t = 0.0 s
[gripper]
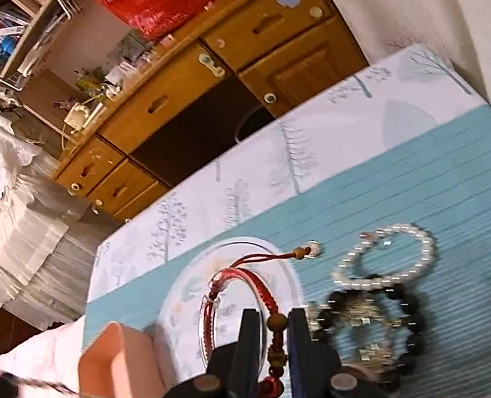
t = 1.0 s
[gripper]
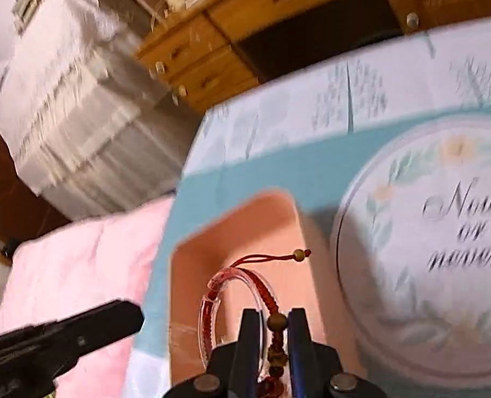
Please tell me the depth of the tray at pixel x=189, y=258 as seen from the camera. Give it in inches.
11.7 in
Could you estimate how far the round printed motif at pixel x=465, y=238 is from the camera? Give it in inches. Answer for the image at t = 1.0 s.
7.1 in
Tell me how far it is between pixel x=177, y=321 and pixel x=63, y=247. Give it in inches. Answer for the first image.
50.4 in
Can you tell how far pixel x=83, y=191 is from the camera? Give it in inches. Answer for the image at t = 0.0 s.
49.4 in
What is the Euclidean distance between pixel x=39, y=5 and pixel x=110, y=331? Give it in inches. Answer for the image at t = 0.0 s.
48.8 in
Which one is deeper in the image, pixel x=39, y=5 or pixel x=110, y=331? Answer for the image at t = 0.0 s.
Pixel x=39, y=5
